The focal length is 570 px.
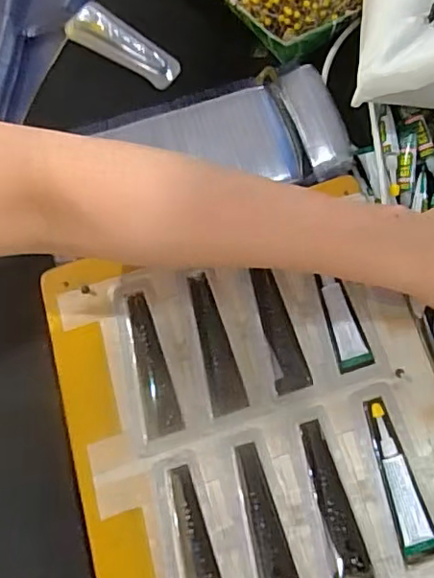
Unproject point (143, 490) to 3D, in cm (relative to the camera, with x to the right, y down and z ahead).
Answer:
(-4.1, 11.7, 36.7)

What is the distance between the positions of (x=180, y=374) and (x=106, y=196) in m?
0.137

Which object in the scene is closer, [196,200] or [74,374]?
[196,200]

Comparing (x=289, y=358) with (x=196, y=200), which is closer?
(x=196, y=200)

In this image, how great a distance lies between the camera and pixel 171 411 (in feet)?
1.234

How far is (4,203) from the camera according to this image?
28.1 cm

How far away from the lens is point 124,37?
45.6 centimetres

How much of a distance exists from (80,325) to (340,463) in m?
0.187

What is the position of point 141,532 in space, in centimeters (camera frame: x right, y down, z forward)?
(-4.1, 13.9, 36.5)

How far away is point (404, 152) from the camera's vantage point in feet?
1.332

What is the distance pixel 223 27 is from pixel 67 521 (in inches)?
15.09

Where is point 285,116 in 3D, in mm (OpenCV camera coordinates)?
(55, -139, 441)

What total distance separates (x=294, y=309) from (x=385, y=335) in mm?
61

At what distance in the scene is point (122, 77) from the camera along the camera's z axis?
1.553 ft

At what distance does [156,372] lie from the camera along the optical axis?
1.258 feet

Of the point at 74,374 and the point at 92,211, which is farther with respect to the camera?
the point at 74,374

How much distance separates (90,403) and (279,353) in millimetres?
122

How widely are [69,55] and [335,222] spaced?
1.009 feet

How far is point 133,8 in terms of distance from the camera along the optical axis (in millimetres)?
475

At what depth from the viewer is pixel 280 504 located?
0.355 meters

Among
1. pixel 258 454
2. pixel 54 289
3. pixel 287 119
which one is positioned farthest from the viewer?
pixel 287 119

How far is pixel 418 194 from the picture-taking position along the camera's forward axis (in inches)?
15.76

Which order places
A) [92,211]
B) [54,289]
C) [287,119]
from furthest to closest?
1. [287,119]
2. [54,289]
3. [92,211]
